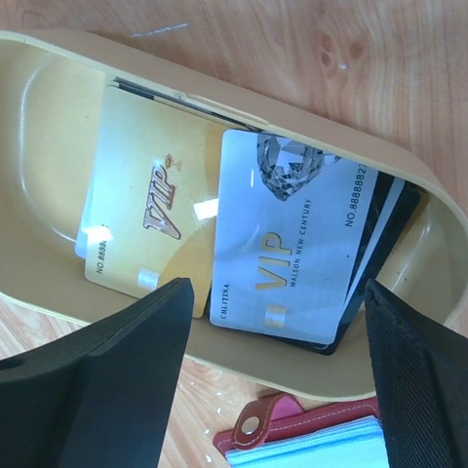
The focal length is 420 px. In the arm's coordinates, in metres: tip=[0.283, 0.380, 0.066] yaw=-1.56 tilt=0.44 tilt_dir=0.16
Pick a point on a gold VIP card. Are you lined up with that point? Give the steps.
Gold VIP card: at (152, 200)
Spot straight below the gripper: (278, 265)
Gap right in the picture ≈ -0.049 m
Gap up in the picture ≈ 0.024 m
Picture right, in the arm's axes = (cos(yaw), sin(yaw)) = (cos(-1.56), sin(-1.56)) = (0.011, -1.000)
Picture up, in the arm's axes = (-sin(yaw), cos(yaw)) = (1.000, 0.011)
Move = gap right × picture right + gap up × picture up = -0.049 × (0.011, -1.000) + 0.024 × (1.000, 0.011) = (0.023, 0.049) m
Goal = tip + move = (0.283, 0.380) + (0.023, 0.049) = (0.306, 0.429) m
Length of the move = √(0.023² + 0.049²) = 0.054 m
Lined up (within 0.02 m)? 0.054 ≥ 0.02, so no
